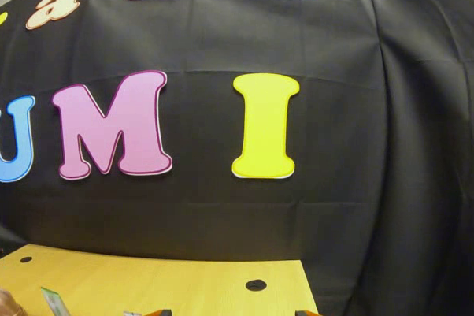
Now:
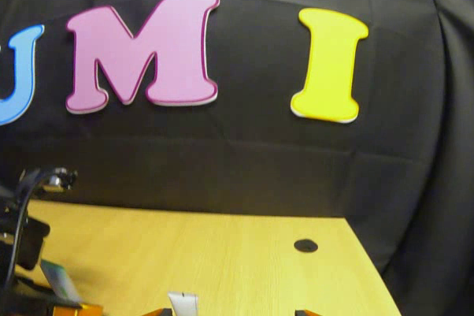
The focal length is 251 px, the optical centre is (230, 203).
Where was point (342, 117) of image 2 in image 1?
[279, 174]
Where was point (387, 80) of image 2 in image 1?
[322, 132]
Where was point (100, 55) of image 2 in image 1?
[81, 131]
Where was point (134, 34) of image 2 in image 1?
[104, 113]
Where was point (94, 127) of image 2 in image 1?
[82, 191]
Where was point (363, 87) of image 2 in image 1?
[298, 141]
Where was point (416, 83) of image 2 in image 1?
[354, 127]
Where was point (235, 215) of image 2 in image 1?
[201, 260]
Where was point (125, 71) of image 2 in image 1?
[101, 146]
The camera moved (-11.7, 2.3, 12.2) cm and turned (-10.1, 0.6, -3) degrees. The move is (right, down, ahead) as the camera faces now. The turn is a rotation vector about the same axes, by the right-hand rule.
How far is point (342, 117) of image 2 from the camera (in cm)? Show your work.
Match in image 1: (279, 174)
Lens distortion: too large to triangulate
Depth by eye ≈ 48.0 cm
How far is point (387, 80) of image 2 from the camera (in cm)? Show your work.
Match in image 1: (322, 132)
Lens distortion: too large to triangulate
Depth by eye ≈ 42.5 cm
